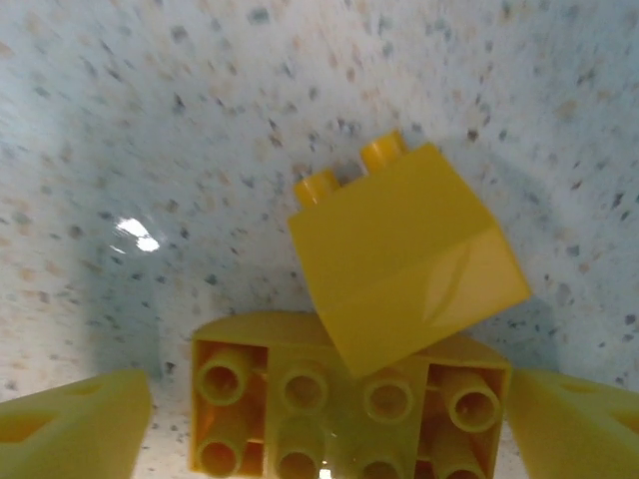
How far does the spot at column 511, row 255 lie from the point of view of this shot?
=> 6.1 centimetres.
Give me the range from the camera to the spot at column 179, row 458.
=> 10.4 centimetres.
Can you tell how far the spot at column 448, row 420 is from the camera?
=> 8.1 centimetres.
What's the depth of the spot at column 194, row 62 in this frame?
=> 8.8 centimetres.
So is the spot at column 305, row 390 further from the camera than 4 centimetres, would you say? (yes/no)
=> Yes.
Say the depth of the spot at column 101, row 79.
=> 9.0 centimetres.
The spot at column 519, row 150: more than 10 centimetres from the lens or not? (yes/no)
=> No.
